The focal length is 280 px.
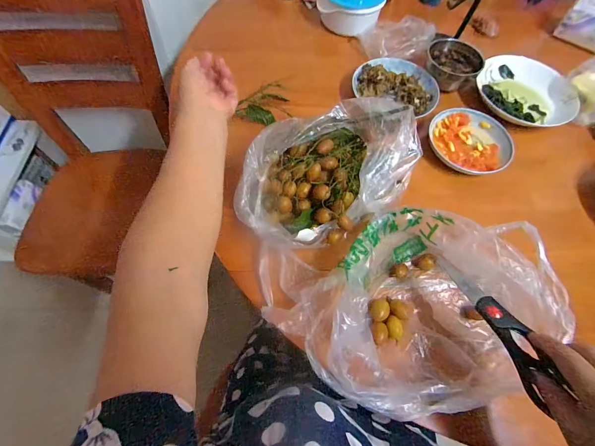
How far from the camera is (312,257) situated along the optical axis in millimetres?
440

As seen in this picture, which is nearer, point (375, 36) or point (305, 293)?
point (305, 293)

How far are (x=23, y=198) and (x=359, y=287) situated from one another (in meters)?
1.169

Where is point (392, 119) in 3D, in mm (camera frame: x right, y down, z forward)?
(129, -140, 382)

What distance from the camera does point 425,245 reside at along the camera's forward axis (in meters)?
0.454

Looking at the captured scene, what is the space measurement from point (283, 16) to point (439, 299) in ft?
2.612

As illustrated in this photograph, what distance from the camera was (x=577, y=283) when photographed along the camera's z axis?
21.84 inches

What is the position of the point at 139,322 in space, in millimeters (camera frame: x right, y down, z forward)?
(-127, 80, 227)

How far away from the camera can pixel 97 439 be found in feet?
0.537

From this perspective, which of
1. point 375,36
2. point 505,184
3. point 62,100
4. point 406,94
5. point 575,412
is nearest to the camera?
point 575,412

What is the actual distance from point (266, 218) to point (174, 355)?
0.724 feet

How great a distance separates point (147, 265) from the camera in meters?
0.253

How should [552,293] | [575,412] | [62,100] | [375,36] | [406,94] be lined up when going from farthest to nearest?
1. [62,100]
2. [375,36]
3. [406,94]
4. [552,293]
5. [575,412]

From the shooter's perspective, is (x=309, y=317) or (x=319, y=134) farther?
(x=319, y=134)

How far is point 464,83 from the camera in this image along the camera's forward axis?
589 mm

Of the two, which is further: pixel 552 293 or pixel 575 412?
pixel 552 293

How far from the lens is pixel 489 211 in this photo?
0.528 metres

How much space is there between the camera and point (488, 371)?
0.385m

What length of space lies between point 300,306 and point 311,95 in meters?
0.479

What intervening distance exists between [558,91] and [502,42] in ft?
1.081

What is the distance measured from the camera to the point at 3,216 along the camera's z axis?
0.882 m

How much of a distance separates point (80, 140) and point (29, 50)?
268 mm

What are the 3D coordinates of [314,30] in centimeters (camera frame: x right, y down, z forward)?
(4.3, -50.0, 73.2)
